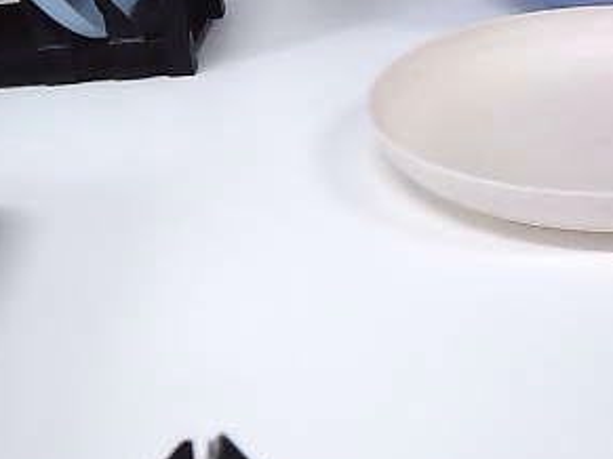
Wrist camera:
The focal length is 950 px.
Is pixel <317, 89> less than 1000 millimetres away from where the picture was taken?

Yes

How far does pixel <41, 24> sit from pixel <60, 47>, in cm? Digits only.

1.9

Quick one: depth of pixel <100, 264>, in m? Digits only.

0.397

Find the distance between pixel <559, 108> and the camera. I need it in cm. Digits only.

46.9

